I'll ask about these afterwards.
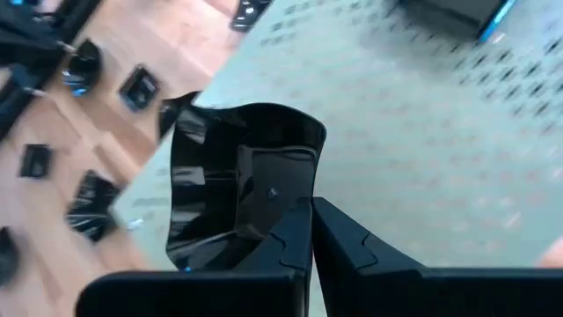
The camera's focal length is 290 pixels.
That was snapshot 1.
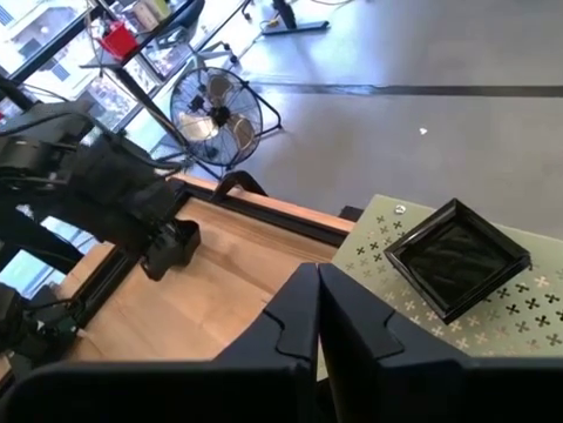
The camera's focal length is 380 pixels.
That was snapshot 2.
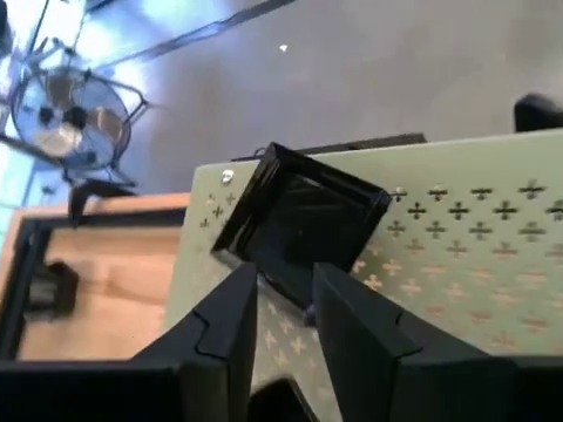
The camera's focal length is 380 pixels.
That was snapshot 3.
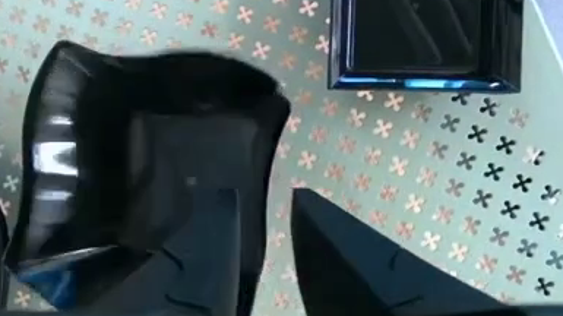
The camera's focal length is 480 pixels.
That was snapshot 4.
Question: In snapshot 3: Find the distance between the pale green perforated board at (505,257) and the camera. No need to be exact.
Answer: ~143 millimeters

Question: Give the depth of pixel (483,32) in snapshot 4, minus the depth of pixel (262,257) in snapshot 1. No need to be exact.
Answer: 106 millimeters

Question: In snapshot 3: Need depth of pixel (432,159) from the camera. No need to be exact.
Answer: ~167 millimeters

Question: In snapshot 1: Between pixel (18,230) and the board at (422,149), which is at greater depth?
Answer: pixel (18,230)

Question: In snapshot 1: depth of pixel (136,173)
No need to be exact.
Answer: ~434 millimeters

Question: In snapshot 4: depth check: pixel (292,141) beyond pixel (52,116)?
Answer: yes

